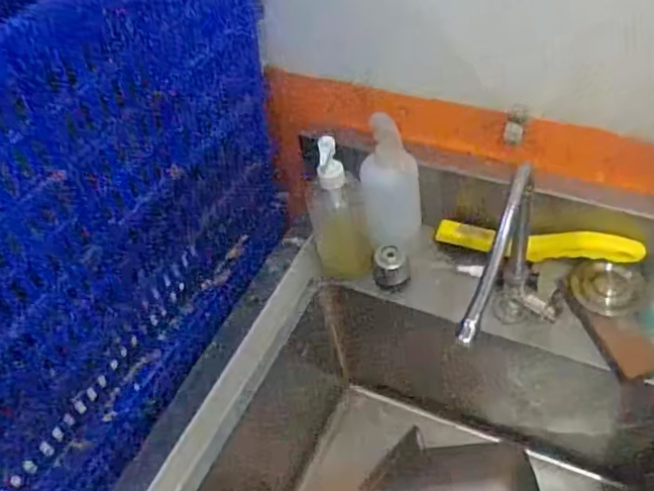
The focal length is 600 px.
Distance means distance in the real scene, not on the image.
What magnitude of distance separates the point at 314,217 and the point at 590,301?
357mm

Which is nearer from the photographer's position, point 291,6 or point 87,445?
point 87,445

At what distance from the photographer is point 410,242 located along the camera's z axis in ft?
2.490

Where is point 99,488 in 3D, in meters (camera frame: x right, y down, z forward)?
(-0.241, 0.258, 0.630)

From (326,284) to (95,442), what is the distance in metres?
0.337

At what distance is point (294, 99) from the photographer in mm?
788

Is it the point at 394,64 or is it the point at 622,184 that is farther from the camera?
the point at 394,64

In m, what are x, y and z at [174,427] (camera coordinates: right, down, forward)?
(-0.184, 0.221, 0.719)

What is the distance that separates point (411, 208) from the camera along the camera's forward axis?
2.381 feet

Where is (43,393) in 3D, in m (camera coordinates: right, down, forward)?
(-0.249, 0.132, 0.538)

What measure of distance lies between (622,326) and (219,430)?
1.589ft

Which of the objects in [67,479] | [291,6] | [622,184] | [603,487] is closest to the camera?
[67,479]

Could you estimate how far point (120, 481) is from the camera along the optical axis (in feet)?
2.147

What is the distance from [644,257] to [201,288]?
516mm

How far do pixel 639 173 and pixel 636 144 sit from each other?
0.032m

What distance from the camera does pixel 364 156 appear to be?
0.729 metres

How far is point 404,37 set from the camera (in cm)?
71.5

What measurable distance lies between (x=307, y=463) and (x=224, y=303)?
1.101 feet

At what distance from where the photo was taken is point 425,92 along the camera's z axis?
2.412 ft

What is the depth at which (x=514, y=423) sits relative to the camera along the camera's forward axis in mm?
886

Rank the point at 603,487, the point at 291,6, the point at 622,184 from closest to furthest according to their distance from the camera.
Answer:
the point at 622,184
the point at 291,6
the point at 603,487

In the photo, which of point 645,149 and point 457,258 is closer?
point 645,149

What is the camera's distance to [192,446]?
0.673 m
